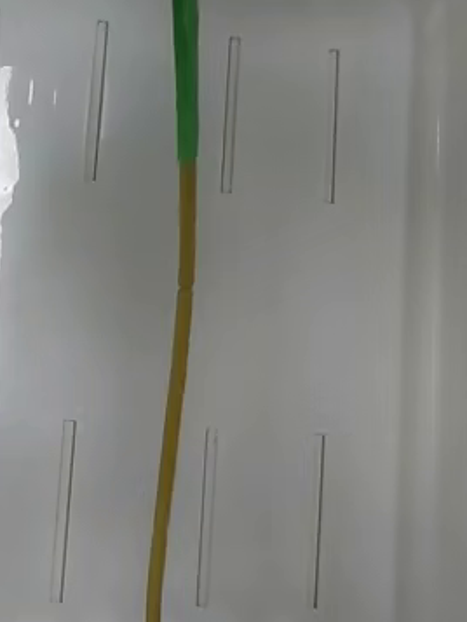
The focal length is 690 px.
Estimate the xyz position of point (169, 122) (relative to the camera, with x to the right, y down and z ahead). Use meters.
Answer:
(-0.029, -0.085, 0.308)

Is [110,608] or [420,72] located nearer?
[110,608]

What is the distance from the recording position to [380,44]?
32.6 cm

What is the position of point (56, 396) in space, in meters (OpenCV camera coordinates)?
(-0.075, 0.036, 0.285)

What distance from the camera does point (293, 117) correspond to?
0.32 m

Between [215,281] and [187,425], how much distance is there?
0.06 m

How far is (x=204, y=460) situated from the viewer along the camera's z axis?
291 millimetres

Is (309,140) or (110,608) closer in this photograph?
(110,608)

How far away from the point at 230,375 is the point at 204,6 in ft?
0.56

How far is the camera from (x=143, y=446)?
0.946ft

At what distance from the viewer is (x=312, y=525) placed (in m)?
0.29

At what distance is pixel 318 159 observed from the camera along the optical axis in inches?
12.42

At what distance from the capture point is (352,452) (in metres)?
0.30

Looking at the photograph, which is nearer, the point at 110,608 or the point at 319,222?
the point at 110,608

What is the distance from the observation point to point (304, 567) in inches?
11.46

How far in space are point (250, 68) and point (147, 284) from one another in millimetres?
112

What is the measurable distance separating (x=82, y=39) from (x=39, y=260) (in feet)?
0.34

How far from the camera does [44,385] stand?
0.935ft

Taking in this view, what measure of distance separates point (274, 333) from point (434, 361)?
0.07m

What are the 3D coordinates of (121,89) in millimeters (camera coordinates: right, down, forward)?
(-50, -99, 306)

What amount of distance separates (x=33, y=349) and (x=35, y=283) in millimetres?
28
